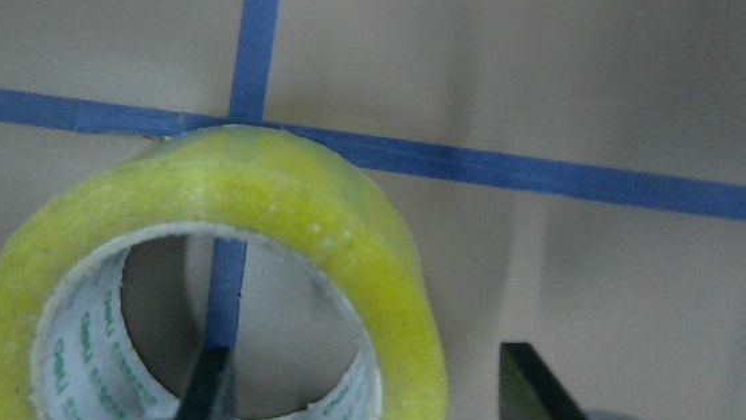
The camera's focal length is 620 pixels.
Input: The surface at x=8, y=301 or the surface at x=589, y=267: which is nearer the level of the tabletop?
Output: The surface at x=589, y=267 is lower.
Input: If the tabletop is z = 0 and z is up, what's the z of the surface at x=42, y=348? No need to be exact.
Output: Its height is 5 centimetres.
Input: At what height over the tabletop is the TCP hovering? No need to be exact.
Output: The drop is 3 centimetres.
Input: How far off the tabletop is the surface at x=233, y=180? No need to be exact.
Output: Its height is 5 centimetres.
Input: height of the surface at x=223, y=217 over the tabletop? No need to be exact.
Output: Its height is 5 centimetres.
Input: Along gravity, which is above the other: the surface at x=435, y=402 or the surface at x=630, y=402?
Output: It's the surface at x=435, y=402.
